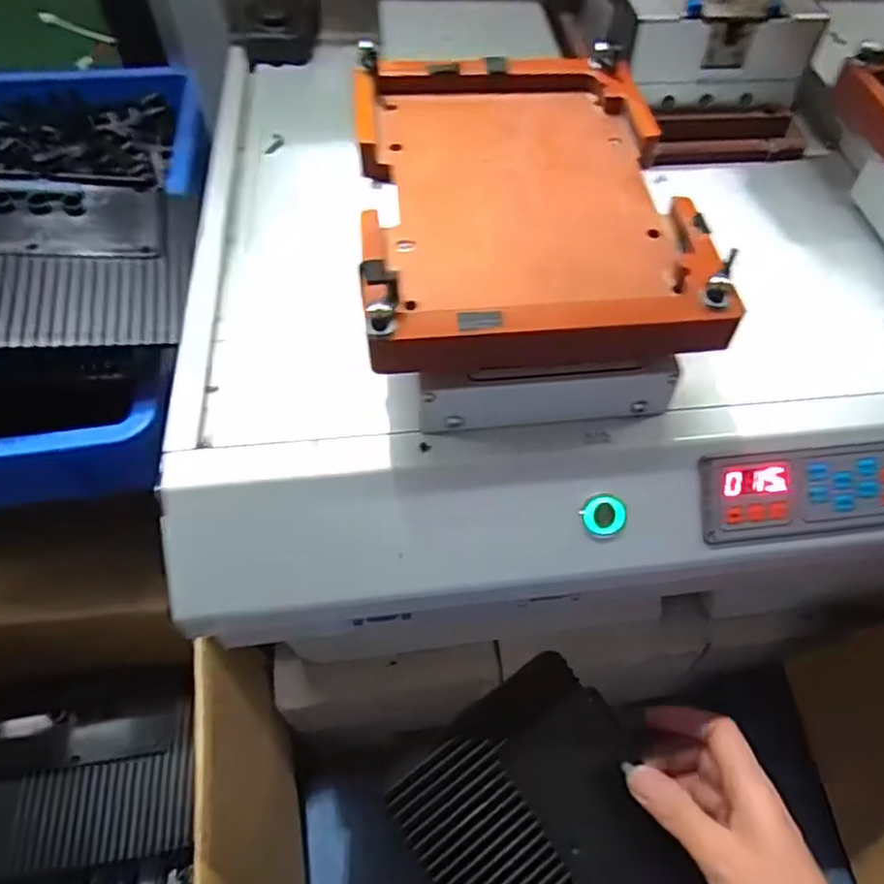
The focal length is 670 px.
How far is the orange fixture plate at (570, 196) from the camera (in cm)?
33.7
